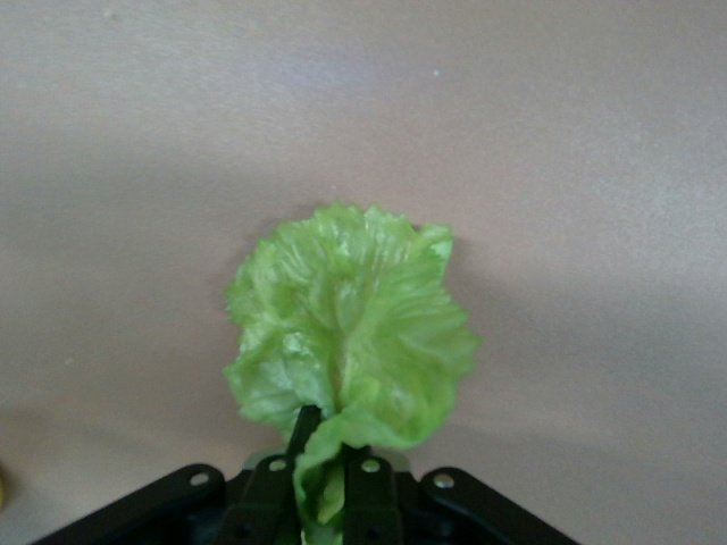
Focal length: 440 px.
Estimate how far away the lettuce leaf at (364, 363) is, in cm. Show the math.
Real size ≈ 8.2 cm
Opposite edges: (300, 220), (403, 449)
Size in the image = √((403 - 300)² + (449 - 220)²) = 251 px
Depth = focal length × real size / size in the image = 440 × 8.2 / 251 = 14.4 cm
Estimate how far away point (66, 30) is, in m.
0.152
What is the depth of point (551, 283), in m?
0.154
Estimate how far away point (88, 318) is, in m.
0.172
